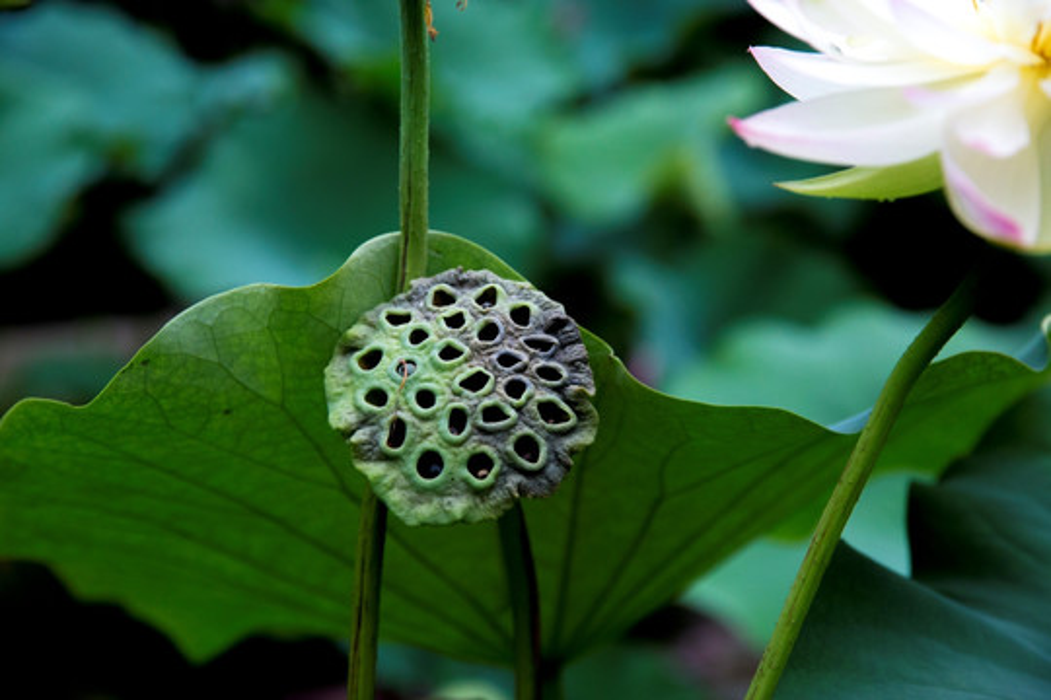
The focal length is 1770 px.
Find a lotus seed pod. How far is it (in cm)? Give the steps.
Position in the image: (462, 397)
Endpoints: (333, 426), (590, 368)
Size in pixels = √((590 − 333)² + (426 − 368)²) = 263 px
Actual size ≈ 9.5 cm
Depth = focal length × actual size / size in pixels = 1770 × 9.5 / 263 = 63.9 cm
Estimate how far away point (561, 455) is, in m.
0.631
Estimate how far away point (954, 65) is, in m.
0.628
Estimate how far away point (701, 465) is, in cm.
77.8
